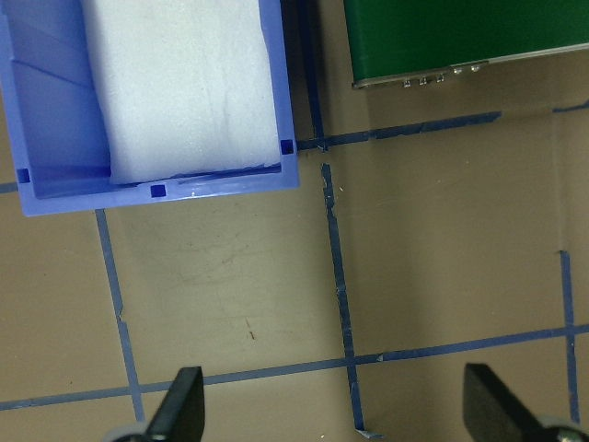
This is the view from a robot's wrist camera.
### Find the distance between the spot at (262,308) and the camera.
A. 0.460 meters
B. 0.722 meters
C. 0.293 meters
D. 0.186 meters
A.

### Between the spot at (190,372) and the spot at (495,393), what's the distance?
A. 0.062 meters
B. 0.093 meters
B.

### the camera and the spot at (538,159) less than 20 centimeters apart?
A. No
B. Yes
A.

